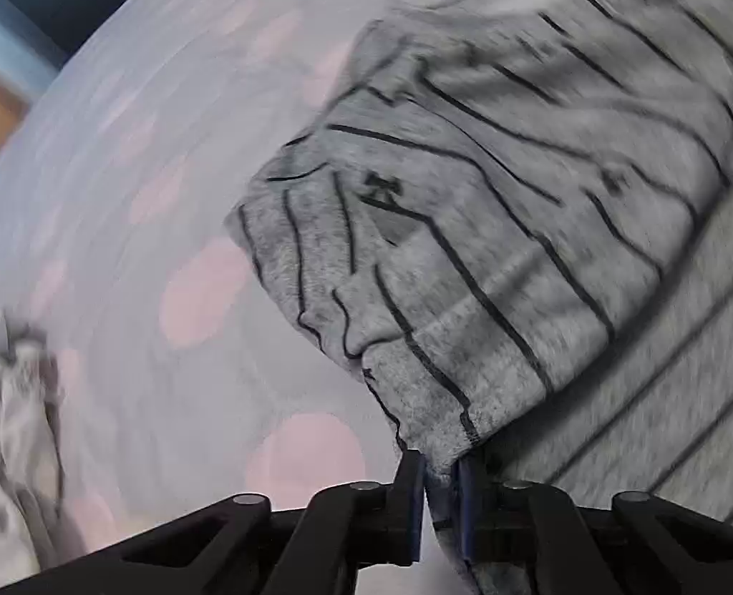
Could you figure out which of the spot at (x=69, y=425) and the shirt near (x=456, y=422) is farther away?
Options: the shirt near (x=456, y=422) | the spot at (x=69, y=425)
the spot at (x=69, y=425)
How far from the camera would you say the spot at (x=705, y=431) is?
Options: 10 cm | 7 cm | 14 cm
14 cm
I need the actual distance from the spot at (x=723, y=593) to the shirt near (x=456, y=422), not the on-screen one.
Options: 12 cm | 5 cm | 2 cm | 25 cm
12 cm
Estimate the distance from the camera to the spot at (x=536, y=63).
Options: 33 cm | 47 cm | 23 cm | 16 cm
23 cm
